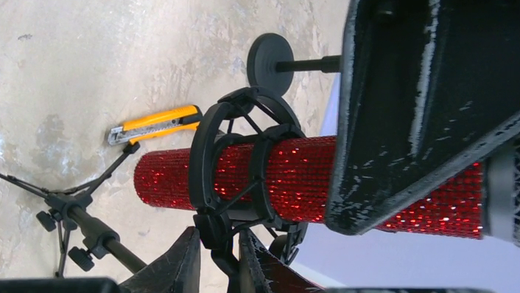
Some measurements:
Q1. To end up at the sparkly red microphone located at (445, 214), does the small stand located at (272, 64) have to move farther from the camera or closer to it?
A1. Closer.

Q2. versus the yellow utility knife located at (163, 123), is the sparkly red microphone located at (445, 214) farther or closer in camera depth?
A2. Closer.

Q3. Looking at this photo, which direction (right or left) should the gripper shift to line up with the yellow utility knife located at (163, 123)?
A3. Left.

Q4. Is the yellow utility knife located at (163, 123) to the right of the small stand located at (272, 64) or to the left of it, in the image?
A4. Left.

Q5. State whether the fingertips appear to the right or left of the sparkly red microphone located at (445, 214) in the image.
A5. Left.

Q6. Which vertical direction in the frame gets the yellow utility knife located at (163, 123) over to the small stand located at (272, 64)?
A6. Up.

